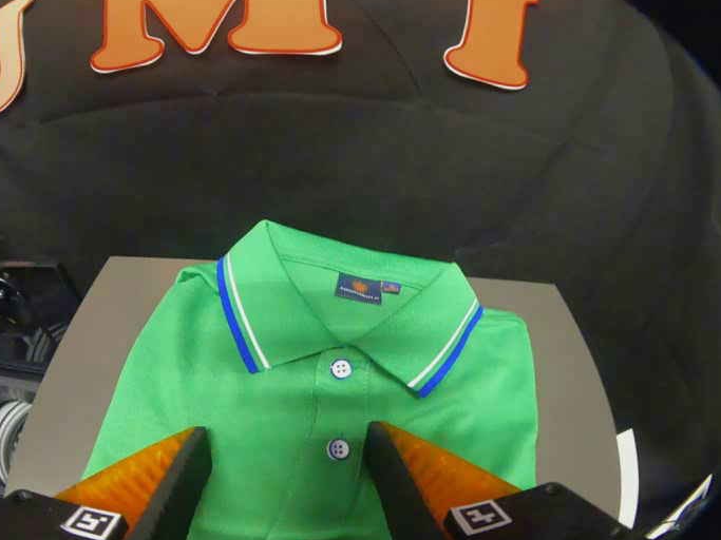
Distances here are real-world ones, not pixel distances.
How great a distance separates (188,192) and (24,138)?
1.280 feet

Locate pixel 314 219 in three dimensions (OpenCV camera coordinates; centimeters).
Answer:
(-8.5, -10.9, 63.2)

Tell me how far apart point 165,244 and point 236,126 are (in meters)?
0.33

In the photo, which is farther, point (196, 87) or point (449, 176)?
point (449, 176)

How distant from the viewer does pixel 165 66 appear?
14.04 inches

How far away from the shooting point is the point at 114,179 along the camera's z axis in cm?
48.3

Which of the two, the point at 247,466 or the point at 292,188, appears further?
the point at 292,188

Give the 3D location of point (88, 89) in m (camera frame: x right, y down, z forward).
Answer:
(-0.409, -0.362, 0.335)

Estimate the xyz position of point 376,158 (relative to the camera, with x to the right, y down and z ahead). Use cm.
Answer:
(3.4, -21.7, 55.4)

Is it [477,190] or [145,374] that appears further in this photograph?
[477,190]

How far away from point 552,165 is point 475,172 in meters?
0.19

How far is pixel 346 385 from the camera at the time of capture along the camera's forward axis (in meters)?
0.18

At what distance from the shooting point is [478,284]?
0.913 feet

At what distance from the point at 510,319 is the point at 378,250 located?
482mm

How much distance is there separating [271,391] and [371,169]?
48.9 cm

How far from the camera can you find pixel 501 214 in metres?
0.68

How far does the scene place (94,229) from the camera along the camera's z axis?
21.77 inches

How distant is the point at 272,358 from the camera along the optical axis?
187 mm

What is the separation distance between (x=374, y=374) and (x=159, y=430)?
129mm

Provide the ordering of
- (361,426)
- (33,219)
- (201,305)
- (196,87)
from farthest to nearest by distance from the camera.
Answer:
(33,219) → (196,87) → (201,305) → (361,426)

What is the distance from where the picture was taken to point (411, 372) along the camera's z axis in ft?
0.62

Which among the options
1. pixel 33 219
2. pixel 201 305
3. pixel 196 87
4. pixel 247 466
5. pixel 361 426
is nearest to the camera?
pixel 247 466

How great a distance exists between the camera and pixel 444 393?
0.19m
